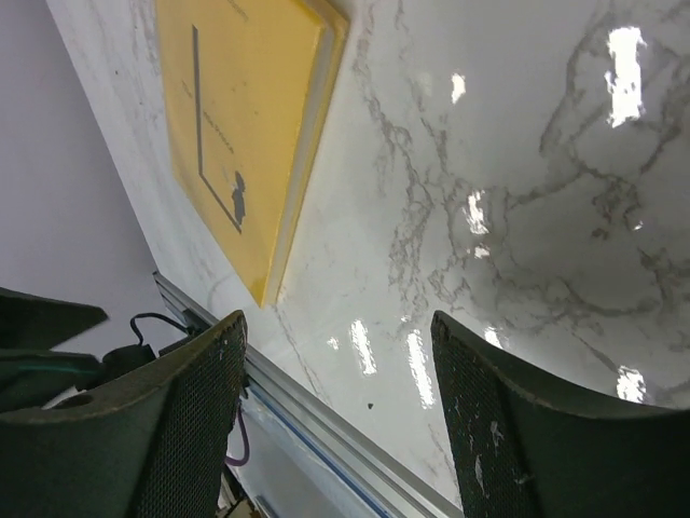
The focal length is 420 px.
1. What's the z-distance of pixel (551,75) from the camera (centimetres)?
10.2 centimetres
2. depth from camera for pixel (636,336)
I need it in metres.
0.110 metres
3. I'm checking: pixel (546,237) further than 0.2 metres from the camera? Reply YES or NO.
NO
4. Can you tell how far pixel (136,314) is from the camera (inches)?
31.7 inches
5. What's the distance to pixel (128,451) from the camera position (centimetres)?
6.8 centimetres
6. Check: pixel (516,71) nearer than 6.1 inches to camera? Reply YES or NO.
YES
